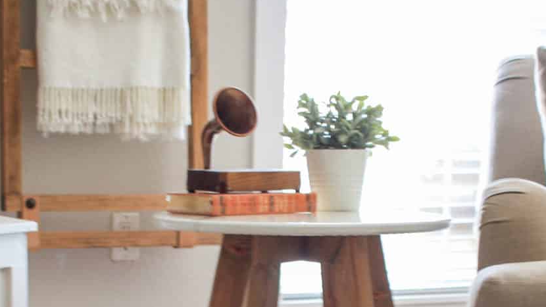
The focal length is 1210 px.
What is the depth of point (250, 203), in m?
2.270
